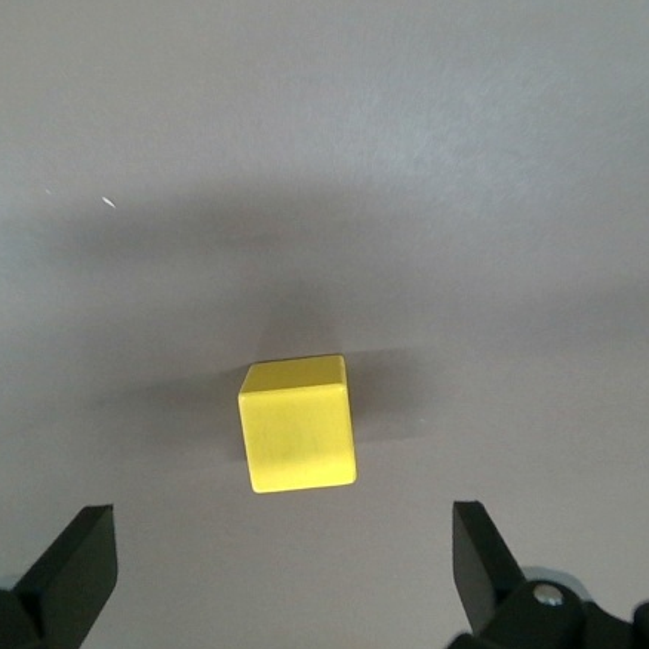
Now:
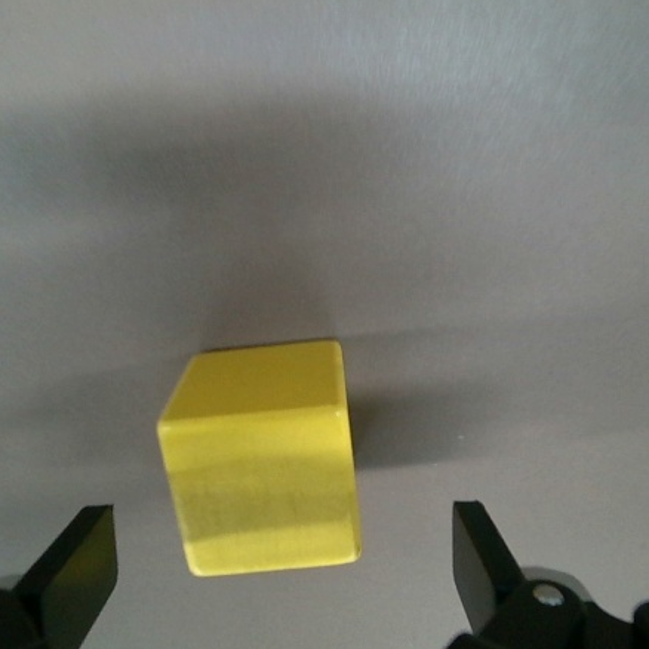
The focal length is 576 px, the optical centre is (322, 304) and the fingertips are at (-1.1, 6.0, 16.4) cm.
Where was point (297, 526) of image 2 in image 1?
[317, 459]
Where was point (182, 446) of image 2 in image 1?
[252, 408]
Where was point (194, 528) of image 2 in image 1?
[256, 459]
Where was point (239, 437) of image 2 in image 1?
[284, 403]
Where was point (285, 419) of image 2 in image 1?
[311, 391]
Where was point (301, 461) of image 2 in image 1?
[320, 417]
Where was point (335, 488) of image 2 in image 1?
[340, 434]
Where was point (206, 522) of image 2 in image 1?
[264, 455]
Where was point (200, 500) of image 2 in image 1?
[261, 441]
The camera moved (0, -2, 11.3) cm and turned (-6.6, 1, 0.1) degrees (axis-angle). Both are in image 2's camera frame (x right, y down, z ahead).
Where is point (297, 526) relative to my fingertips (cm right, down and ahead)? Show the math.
Same point in image 1: (317, 459)
Lens distortion: small
Without the rotation = (317, 459) rotated by (6.6, -1, -0.1) degrees = (307, 390)
Shift in y = 390 − 526 = -136 px
Pixels from centre = 390 − 304 = 86 px
Depth = (focal length × move down − pixels from centre × move ahead) ÷ shift = (576 × (-2) − 86 × 11.3) ÷ (-136) = (-1152 − 971.8) ÷ (-136) = -2123.8 ÷ (-136) = 15.6 cm
Right of the camera = (x − centre x) × depth ÷ focal length = (297 − 322) × 15.6 ÷ 576 = -0.7 cm
Down from the camera = (y − centre y) × depth ÷ focal length = (526 − 304) × 15.6 ÷ 576 = 6.0 cm
Offset = (right, down, depth) − fingertips = (-0.7, 6.0, 15.6) − (-1.1, 6.0, 16.4) = (0.4, 0.0, -0.8) cm
Between the fingers? yes
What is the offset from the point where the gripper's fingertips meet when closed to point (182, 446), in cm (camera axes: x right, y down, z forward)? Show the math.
Same point in image 1: (252, 408)
Lens distortion: small
Without the rotation = (252, 408) rotated by (6.6, -1, -0.1) degrees = (243, 341)
Shift in y = 341 − 446 = -105 px
Pixels from centre = 341 − 304 = 37 px
Depth = (focal length × move down − pixels from centre × move ahead) ÷ shift = (576 × (-2) − 37 × 11.3) ÷ (-105) = (-1152 − 418.1) ÷ (-105) = -1570.1 ÷ (-105) = 15.0 cm
Right of the camera = (x − centre x) × depth ÷ focal length = (182 − 322) × 15.0 ÷ 576 = -3.6 cm
Down from the camera = (y − centre y) × depth ÷ focal length = (446 − 304) × 15.0 ÷ 576 = 3.7 cm
Offset = (right, down, depth) − fingertips = (-3.6, 3.7, 15.0) − (-1.1, 6.0, 16.4) = (-2.5, -2.3, -1.4) cm
Between the fingers? no
